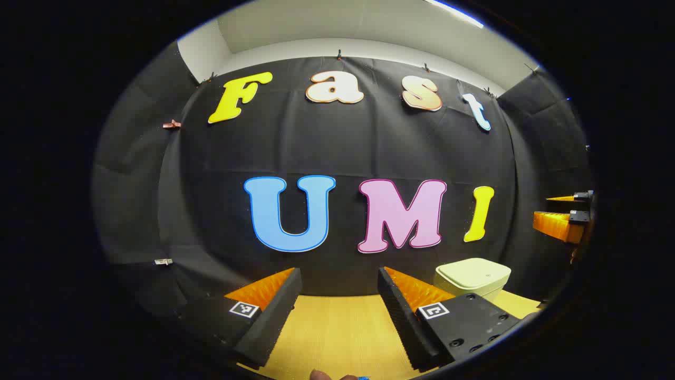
- How far is the spot at pixel [324, 247] from where the picture was taken? (Unit: cm) Roughly is fine. Tell me briefly.
- It's roughly 57 cm from the lens.
- How far away does the spot at pixel [448, 144] sit from the point where this was shot? (Unit: cm) Roughly is fine. Tell me briefly.
- Depth: 55 cm.
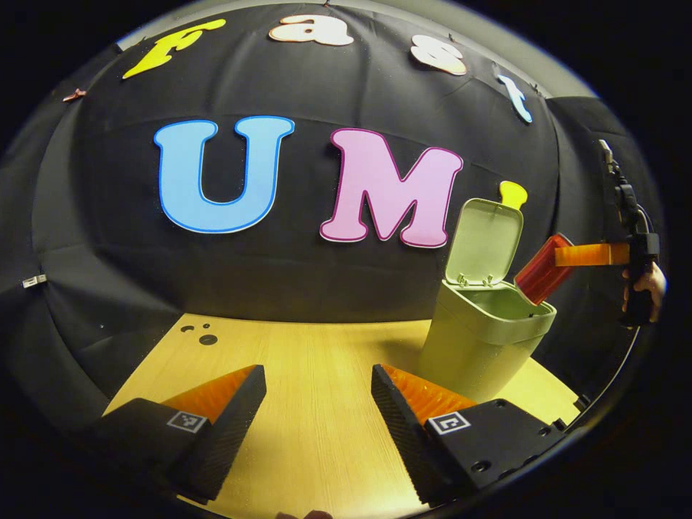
- How far is the spot at pixel [319, 273] from where the picture was taken? (Unit: cm) Roughly is fine. Tell me briefly.
- It's roughly 57 cm from the lens.
- How far away does the spot at pixel [273, 244] sit from the point where this was shot? (Unit: cm) Roughly is fine. Tell me briefly.
- Depth: 50 cm.
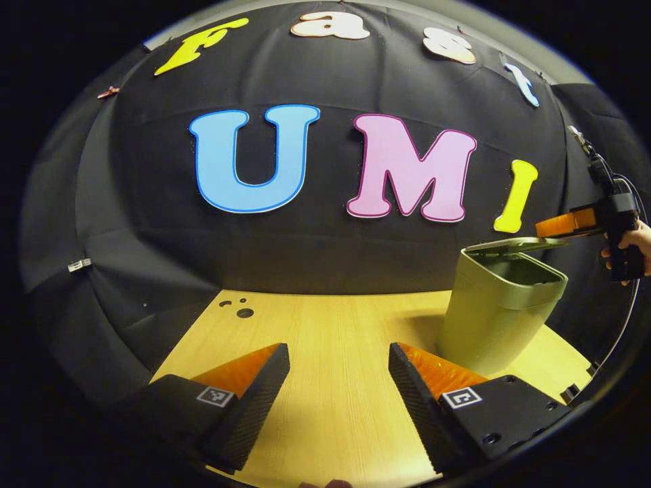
- How far is the green plastic desktop bin at [498, 312] from where the picture was taken? (Unit: cm) Roughly is fine. Tell me briefly.
- It's roughly 25 cm from the lens.
- How far away does the pale wooden desktop at [322, 352] sit from the point where this was shot? (Unit: cm) Roughly is fine. Tell me briefly.
- Depth: 45 cm.
